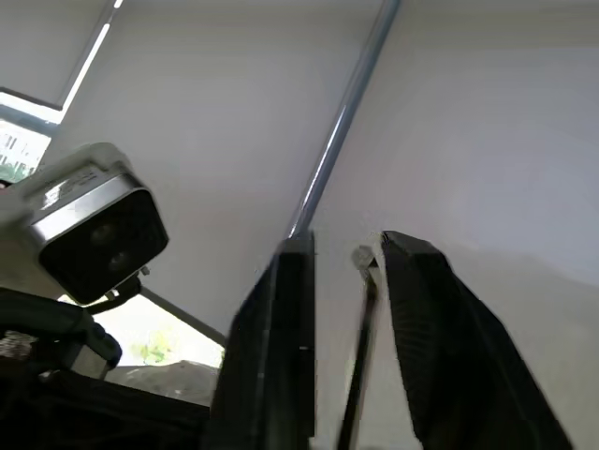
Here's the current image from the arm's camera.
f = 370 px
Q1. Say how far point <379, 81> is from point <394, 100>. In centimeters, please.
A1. ~6.0 cm

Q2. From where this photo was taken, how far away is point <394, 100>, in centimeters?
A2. ~80.3 cm

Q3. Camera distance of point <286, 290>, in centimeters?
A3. ~7.1 cm

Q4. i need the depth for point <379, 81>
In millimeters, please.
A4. ~821 mm

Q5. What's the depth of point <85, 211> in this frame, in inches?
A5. ~4.7 in

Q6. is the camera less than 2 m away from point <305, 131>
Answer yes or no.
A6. yes

